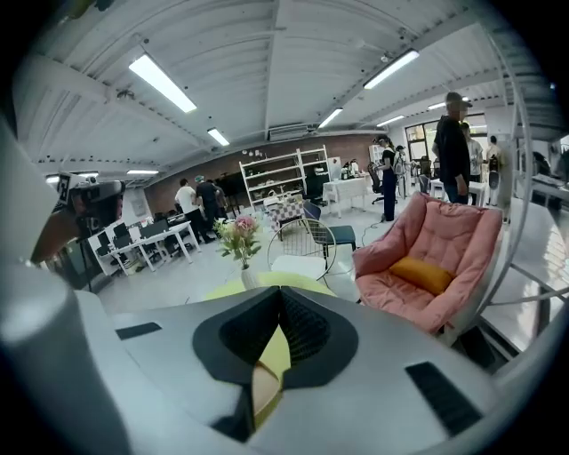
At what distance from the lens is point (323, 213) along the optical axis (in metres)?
3.613

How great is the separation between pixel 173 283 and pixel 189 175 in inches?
156.63

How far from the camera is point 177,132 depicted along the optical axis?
211.2 centimetres

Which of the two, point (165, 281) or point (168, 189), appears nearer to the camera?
point (165, 281)

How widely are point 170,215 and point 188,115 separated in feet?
13.237

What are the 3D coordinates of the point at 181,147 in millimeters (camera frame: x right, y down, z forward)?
(-2961, -2238, 3126)

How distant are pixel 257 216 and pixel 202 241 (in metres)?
1.901

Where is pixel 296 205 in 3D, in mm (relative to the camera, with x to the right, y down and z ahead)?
(264, -315, 2375)

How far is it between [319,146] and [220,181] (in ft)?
12.591

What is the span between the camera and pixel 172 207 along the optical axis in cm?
443.9

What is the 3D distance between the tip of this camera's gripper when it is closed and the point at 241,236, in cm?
34.7

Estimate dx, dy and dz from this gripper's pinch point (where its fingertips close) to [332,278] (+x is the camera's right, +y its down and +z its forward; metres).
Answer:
(0.576, 0.573, 1.295)

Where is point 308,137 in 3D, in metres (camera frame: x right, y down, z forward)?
(1.000, -3.162, 4.389)

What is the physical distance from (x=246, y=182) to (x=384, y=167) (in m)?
4.070

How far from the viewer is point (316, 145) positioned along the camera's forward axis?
4.514 meters

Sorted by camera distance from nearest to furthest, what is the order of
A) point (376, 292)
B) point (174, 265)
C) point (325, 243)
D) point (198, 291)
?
point (376, 292) → point (325, 243) → point (198, 291) → point (174, 265)

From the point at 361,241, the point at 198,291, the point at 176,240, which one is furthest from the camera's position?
the point at 176,240

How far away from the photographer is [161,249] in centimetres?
303.8

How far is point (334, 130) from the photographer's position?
4.359 meters

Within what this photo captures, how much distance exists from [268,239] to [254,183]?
2630 mm

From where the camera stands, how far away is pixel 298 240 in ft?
8.161

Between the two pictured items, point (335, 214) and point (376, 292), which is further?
point (335, 214)

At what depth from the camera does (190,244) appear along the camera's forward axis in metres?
3.335

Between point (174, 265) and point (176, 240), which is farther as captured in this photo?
point (176, 240)

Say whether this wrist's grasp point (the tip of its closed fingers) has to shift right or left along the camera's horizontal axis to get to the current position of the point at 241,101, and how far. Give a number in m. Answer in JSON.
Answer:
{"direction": "left", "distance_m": 0.813}

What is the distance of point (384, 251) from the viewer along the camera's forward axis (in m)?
0.715

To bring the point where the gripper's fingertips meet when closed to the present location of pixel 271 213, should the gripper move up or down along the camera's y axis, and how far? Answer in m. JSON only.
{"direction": "up", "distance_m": 0.222}
